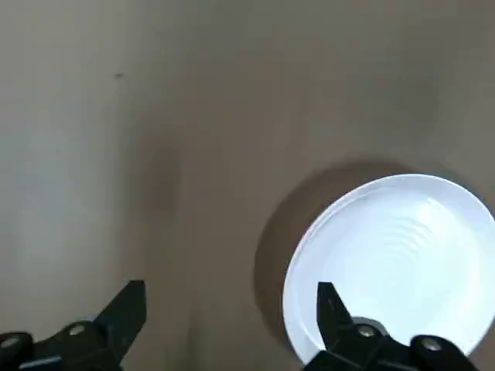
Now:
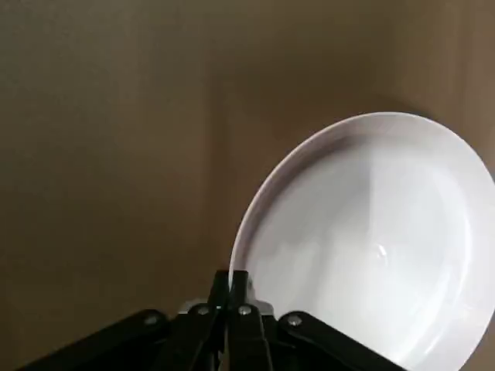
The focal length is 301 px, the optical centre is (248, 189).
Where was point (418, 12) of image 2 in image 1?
[481, 107]
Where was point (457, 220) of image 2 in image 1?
[476, 267]
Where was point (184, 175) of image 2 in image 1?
[288, 194]
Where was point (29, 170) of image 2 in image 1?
[198, 173]
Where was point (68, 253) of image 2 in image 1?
[206, 229]
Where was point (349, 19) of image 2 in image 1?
[425, 106]
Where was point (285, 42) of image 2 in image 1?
[375, 116]
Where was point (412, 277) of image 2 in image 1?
[430, 300]
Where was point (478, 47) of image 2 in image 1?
out of view
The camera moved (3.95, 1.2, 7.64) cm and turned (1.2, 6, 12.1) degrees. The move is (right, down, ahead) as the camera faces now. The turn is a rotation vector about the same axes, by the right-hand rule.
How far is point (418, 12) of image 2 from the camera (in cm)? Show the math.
Same point in image 1: (481, 107)
Lens distortion: small
With the camera's turn undone = (481, 107) rotated by (-1.2, -6, -12.1) degrees = (414, 79)
Parallax in y = 79 - 12 = 67 px
Pixels from centre = 79 - 189 = -110 px
Depth = (focal length × move down - pixels from centre × move ahead) / parallax = (301 × 1.2 - (-110) × 7.64) / 67 = (361.2 - (-840.4)) / 67 = 1201.6 / 67 = 17.9 cm
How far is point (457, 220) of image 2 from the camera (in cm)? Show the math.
Same point in image 1: (476, 267)
Lens distortion: small
With the camera's turn undone = (476, 267) rotated by (-1.2, -6, -12.1) degrees = (442, 225)
Parallax in x = 442 - 457 = -15 px
Pixels from centre = 442 - 248 = 194 px
Depth = (focal length × move right - pixels from centre × move ahead) / parallax = (301 × 3.95 - 194 × 7.64) / (-15) = (1188.95 - 1482.16) / (-15) = -293.21 / (-15) = 19.5 cm
